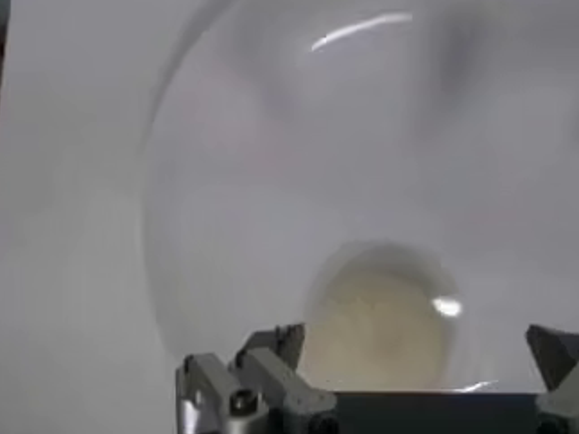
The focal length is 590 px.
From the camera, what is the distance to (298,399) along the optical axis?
0.508 ft

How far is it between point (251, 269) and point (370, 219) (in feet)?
0.238

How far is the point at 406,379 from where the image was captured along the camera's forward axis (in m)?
0.304

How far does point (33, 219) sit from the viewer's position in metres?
0.355

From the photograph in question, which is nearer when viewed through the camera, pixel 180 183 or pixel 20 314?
pixel 180 183

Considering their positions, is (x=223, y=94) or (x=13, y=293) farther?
(x=13, y=293)

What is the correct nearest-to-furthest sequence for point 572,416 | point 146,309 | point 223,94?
point 572,416 → point 223,94 → point 146,309

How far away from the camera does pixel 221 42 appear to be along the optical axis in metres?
0.310

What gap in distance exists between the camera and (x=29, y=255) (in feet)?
1.171

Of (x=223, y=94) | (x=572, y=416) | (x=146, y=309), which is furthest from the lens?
(x=146, y=309)

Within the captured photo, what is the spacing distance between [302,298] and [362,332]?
0.181 ft

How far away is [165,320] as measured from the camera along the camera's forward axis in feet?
1.115

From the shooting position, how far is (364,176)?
0.332 meters

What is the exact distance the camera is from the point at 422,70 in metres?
0.319

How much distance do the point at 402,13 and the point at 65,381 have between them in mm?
282

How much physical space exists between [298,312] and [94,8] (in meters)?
0.203

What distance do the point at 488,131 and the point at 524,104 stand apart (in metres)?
0.026

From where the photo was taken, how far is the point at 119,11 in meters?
0.338

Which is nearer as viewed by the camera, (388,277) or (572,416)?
(572,416)

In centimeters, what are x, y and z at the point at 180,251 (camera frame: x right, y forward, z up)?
(-5.8, 33.6, -1.9)

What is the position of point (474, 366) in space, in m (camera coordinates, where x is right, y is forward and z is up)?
(0.111, 0.343, -0.090)

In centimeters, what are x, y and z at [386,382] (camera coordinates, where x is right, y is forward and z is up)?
(5.1, 30.3, -8.6)

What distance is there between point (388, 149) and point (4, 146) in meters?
0.212
